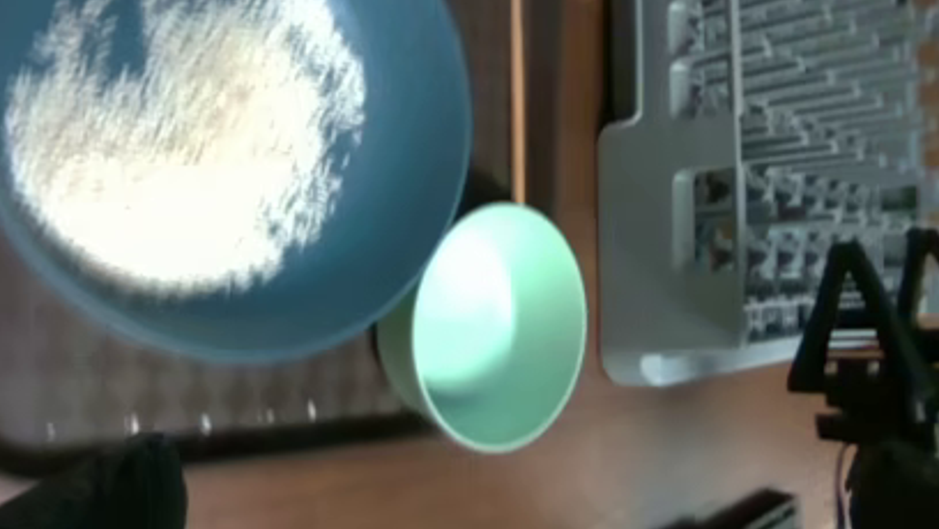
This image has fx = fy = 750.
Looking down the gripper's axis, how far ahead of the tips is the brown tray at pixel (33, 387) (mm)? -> About 134 millimetres
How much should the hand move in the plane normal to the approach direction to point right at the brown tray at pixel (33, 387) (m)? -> Left by 0.168 metres; down by 0.096 metres
